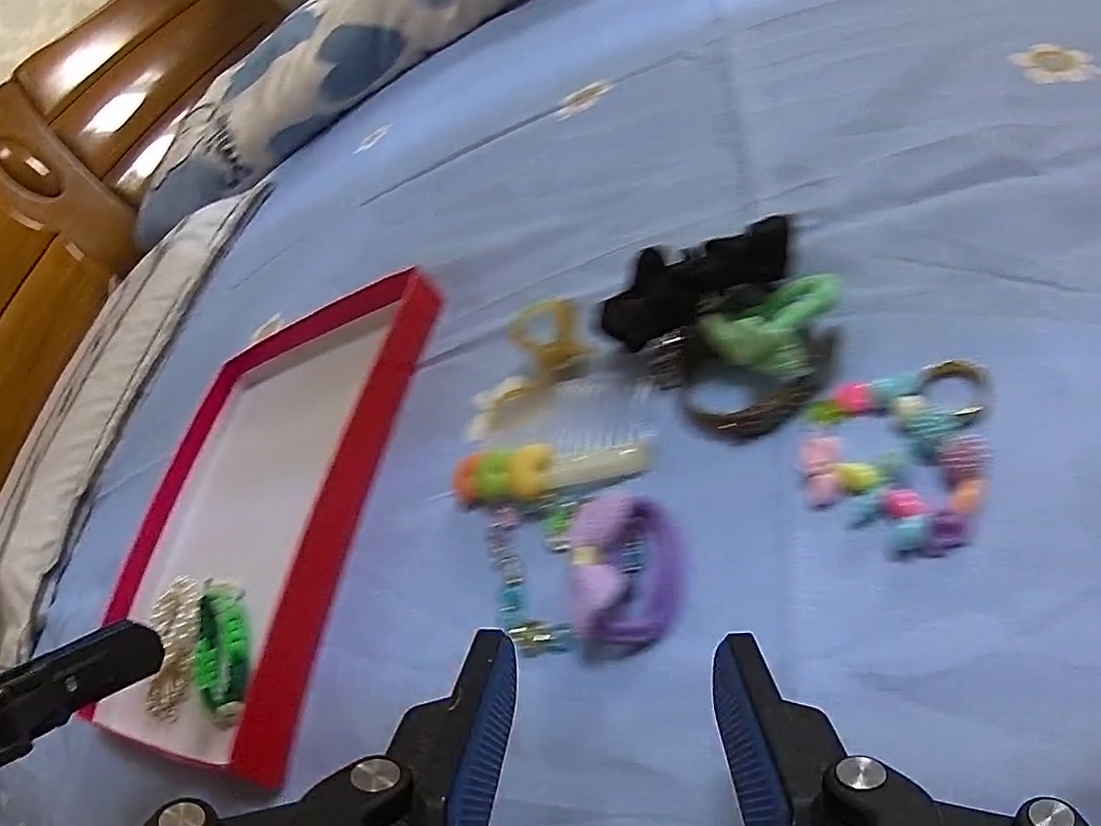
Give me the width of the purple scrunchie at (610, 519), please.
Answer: 3.4 cm
